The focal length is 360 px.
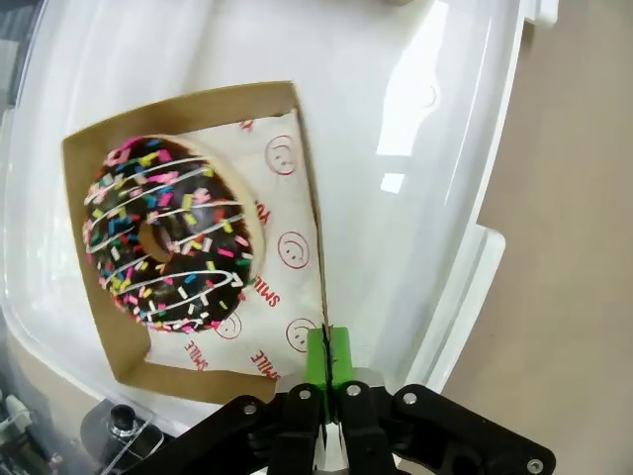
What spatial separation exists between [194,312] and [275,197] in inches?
2.49

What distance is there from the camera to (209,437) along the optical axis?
0.275ft

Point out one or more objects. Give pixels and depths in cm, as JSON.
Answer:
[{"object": "carton", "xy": [84, 167], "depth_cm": 14.9}, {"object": "white tray", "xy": [435, 147], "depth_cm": 15.0}]

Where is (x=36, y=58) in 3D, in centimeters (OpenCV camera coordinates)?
(-18.9, -12.4, 16.4)

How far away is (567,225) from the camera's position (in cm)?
15.3

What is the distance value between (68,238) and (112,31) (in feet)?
0.43

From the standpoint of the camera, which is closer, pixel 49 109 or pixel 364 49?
pixel 364 49

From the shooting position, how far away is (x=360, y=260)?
6.57 inches

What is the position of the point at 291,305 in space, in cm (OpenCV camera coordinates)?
(-1.2, 3.1, 17.4)

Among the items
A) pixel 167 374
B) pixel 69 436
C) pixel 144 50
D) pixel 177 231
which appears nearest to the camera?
pixel 177 231

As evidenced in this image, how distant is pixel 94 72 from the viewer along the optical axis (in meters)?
0.17

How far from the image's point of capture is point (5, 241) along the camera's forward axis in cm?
19.4

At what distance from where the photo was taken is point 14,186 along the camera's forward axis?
0.19 metres

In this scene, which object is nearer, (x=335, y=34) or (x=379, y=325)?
(x=335, y=34)

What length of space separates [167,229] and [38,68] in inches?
6.79

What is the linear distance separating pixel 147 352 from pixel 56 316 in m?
0.09

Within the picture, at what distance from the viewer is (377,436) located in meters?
0.08

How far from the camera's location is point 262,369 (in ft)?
0.60
